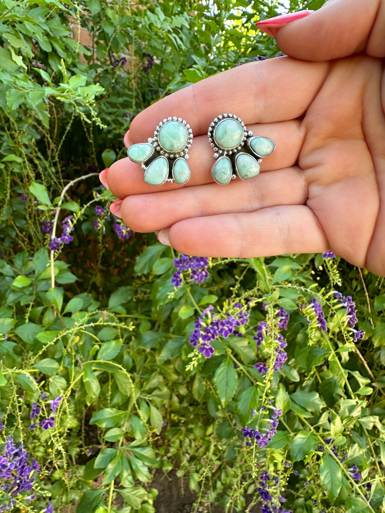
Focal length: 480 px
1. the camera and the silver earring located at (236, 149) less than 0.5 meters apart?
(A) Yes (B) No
A
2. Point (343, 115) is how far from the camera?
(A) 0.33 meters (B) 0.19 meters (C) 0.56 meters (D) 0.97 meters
B
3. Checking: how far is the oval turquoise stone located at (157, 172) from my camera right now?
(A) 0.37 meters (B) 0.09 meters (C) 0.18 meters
C
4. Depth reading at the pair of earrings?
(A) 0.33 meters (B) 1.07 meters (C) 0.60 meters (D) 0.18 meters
D
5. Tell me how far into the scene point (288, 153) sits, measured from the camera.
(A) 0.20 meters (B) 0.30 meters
A
